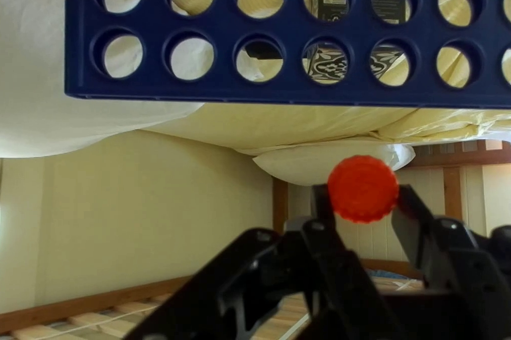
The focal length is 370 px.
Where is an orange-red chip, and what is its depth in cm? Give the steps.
Location: (361, 180)
Edges: (355, 155), (371, 221)
Size in the image = sqrt((371 - 355)^2 + (221 - 155)^2) = 68 px
Real size: about 3.0 cm
Distance from the camera = focal length * real size / size in the image = 370 * 3.0 / 68 = 16.3 cm
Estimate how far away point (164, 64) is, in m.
0.195
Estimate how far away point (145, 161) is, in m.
1.583
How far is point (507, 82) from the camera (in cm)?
20.4
